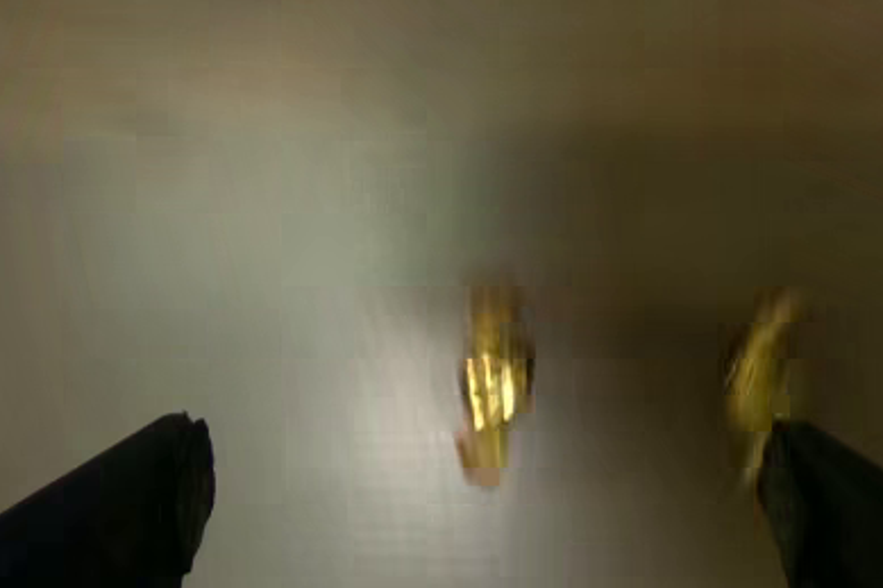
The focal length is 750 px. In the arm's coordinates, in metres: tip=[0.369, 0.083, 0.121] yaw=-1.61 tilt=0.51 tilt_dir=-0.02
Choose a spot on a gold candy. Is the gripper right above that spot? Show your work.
Gold candy: at (498, 373)
Spot straight below the gripper: (503, 297)
Offset right in the picture: about 0.000 m
Offset up in the picture: about -0.024 m
Picture right, in the arm's axes = (cos(yaw), sin(yaw)) = (cos(-1.61), sin(-1.61)) = (-0.039, -0.999)
Picture up, in the arm's axes = (-sin(yaw), cos(yaw)) = (0.999, -0.039)
Move = offset right * picture right + offset up * picture up = 0.000 * (-0.039, -0.999) + (-0.024) * (0.999, -0.039) = (-0.024, 0.001) m
Goal = tip + move = (0.369, 0.083) + (-0.024, 0.001) = (0.345, 0.084) m
Distance to move = sqrt((-0.024)^2 + 0.001^2) = 0.024 m
Lined up (within 0.02 m)? 0.024 >= 0.02, so no
